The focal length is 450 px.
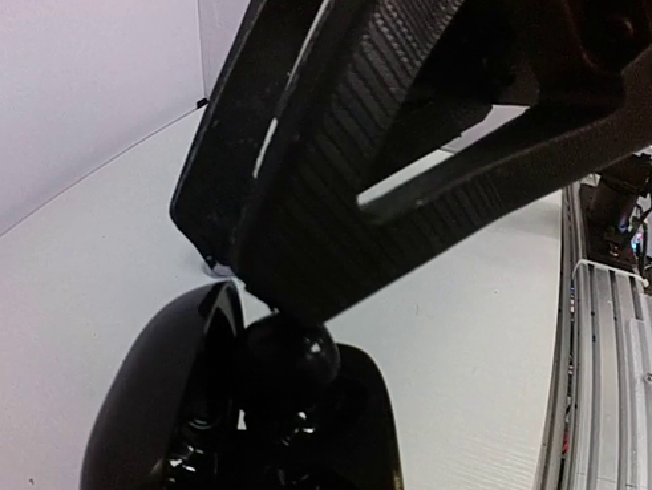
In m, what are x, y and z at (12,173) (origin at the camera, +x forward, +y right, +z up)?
(0.555, -0.464, 0.111)

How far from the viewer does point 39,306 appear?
43.3cm

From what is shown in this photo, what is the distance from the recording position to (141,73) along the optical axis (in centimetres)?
74.8

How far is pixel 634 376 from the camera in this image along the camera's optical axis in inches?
14.28

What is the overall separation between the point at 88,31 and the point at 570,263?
78.4 centimetres

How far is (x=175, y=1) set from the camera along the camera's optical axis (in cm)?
75.8

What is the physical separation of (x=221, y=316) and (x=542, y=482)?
0.34 metres

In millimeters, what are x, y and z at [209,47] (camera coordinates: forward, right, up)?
(867, -244, 417)

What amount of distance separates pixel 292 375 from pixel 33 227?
636 mm

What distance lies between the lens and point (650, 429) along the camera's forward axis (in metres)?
0.31

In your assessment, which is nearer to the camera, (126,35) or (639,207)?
(639,207)

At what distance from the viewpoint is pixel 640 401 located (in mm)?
339

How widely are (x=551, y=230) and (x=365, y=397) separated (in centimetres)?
58.5

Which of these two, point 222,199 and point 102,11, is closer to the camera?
point 222,199

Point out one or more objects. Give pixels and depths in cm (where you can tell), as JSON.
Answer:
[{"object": "round black earbud", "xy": [292, 351], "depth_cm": 7.2}, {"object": "black charging case", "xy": [165, 457]}]

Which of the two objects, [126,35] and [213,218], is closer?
[213,218]

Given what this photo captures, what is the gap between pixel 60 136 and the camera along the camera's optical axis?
2.042ft

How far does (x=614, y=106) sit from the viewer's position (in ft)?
0.20
